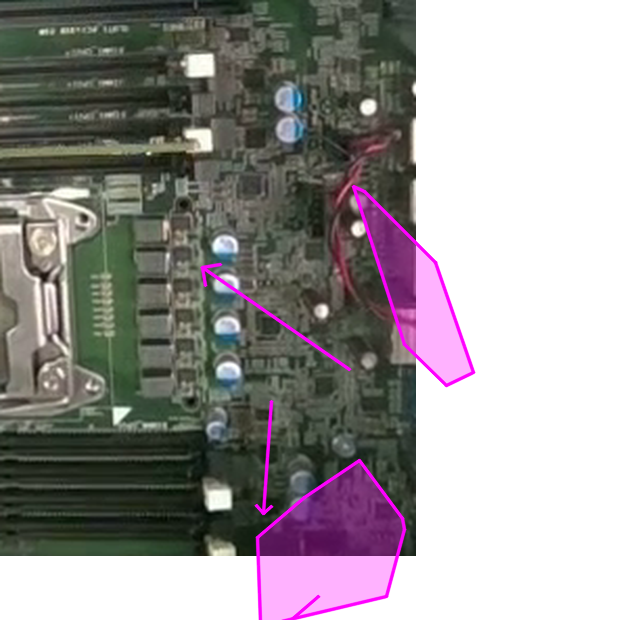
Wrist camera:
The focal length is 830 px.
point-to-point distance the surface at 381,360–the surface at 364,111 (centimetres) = 8.4
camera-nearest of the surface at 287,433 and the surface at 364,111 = surface at 364,111
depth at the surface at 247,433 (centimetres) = 29.0
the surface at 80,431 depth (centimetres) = 28.8
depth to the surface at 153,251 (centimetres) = 26.3
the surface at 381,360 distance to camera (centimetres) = 28.3
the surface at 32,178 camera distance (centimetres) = 25.9
